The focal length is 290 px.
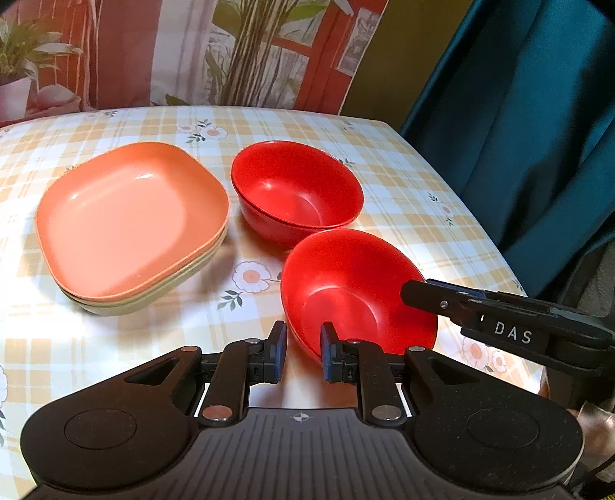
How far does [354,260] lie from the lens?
20.3 cm

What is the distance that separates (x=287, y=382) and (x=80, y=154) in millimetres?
324

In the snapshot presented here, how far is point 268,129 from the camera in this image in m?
0.373

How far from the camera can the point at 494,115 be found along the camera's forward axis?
0.334m

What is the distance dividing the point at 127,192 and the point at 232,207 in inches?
3.92

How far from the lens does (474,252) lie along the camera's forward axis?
323mm

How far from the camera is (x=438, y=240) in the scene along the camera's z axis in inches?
12.46

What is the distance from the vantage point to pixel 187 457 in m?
0.044

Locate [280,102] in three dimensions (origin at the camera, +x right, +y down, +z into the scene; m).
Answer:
(-0.036, -0.294, 0.489)

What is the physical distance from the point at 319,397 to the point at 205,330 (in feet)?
0.285

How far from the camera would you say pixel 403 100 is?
0.608 metres

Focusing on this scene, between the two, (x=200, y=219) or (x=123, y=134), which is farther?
(x=123, y=134)

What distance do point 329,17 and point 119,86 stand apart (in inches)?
15.25

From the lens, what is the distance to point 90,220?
0.188 meters

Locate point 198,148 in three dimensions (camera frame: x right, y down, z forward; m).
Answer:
(-0.116, -0.125, 0.301)

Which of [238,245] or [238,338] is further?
[238,245]

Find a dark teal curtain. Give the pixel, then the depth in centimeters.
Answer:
(519,115), 28.5 centimeters

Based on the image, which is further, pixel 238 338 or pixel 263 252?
pixel 263 252
